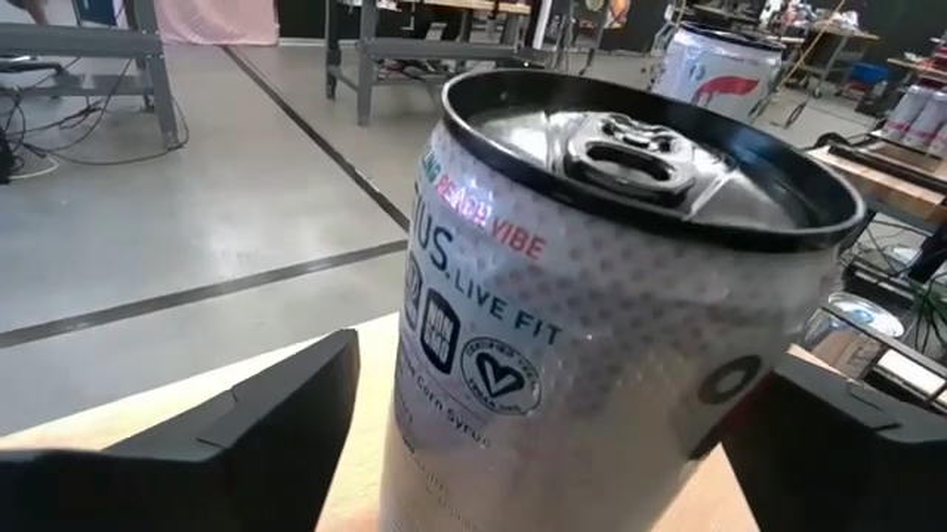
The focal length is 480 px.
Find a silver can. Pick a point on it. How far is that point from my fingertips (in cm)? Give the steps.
Where the fingertips would meet: at (520, 353), depth ~ 11.0 cm
Silver can: at (594, 309), depth ~ 6.5 cm
Forward = object depth - fingertip depth = 6.5 - 11.0 = -4.5 cm
Right of the fingertips ~ 0.6 cm
Down from the fingertips ~ -1.4 cm
Total distance = sqrt(forward**2 + right**2 + down**2) = sqrt((-4.5)**2 + 0.6**2 + (-1.4)**2) = 4.8 cm
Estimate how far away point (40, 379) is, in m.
1.283
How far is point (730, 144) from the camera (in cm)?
9.4
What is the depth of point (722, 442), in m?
0.093
